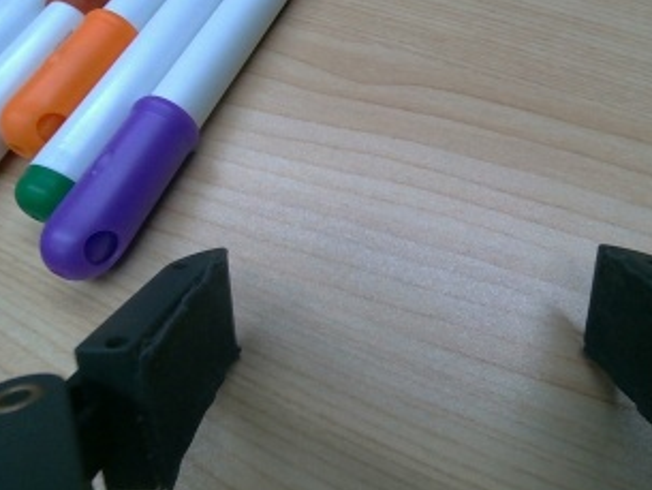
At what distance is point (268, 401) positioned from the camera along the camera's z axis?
0.099 meters

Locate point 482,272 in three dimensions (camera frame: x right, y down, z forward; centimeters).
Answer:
(3.7, 0.7, 10.8)

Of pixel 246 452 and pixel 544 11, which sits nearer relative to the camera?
pixel 246 452

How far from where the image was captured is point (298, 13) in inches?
6.25

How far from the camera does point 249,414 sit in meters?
0.098

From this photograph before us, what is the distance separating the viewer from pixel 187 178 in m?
0.128

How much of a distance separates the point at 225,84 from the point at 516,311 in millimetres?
99

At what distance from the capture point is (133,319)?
0.213 ft

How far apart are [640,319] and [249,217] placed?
0.088 m

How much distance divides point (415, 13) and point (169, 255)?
113 mm

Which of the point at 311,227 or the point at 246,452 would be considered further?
the point at 311,227

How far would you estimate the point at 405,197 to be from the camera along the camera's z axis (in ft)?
0.393

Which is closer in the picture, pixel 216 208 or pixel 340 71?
pixel 216 208

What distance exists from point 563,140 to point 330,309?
0.081 m

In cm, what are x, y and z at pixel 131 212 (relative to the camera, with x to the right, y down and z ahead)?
(-4.3, -0.7, 10.8)

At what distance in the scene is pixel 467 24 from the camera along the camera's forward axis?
0.151 m

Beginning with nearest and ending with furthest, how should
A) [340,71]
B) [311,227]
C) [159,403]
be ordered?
[159,403] → [311,227] → [340,71]

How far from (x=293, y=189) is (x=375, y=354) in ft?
0.159

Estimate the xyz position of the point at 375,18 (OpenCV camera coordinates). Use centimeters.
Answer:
(1.7, -7.7, 15.5)

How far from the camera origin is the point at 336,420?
96mm

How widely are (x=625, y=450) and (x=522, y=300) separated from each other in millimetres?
36

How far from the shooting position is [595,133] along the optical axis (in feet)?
0.411

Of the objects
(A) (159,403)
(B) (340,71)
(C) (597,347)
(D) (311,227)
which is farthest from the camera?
(B) (340,71)
